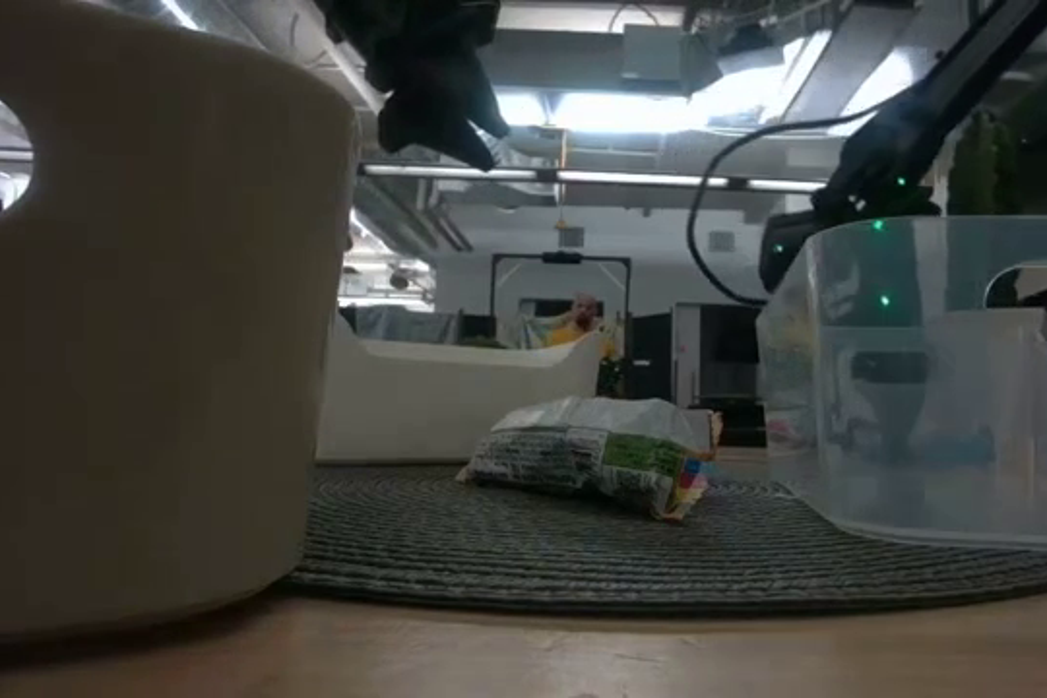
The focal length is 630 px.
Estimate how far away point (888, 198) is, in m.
0.55
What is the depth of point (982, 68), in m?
0.50
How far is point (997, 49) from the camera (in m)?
0.50
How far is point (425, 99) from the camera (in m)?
0.47
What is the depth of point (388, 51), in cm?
43.6
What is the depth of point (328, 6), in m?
0.42
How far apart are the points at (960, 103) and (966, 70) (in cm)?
2.5
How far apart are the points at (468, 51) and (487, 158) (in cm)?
7.5
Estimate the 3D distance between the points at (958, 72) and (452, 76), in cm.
40.0
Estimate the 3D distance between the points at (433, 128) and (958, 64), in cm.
42.0
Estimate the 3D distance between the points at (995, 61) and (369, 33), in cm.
46.8
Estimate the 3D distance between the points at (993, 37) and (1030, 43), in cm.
3.8
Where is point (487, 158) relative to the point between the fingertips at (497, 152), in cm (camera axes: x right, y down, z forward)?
-1.1, -0.1, 1.8
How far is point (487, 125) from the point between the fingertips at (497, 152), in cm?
2.9
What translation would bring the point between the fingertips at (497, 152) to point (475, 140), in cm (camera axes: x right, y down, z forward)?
-1.9, -1.5, 2.0
